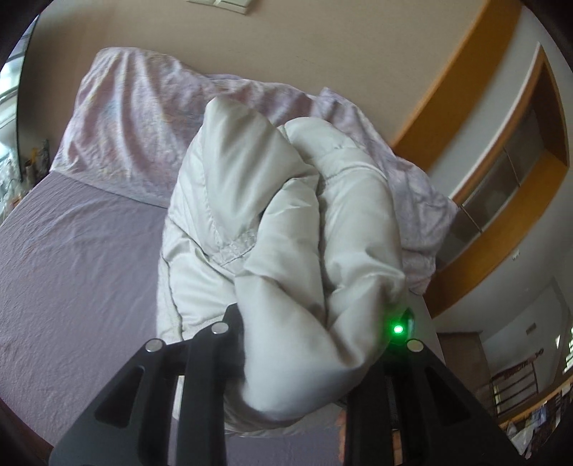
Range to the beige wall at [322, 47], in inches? 14.7 inches
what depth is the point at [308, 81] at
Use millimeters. 432 millimeters
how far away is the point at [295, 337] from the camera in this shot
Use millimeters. 63 millimeters
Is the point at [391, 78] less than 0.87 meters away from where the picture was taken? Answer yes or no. Yes
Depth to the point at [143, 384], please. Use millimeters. 44 millimeters
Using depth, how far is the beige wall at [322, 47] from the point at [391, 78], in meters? 0.195 meters
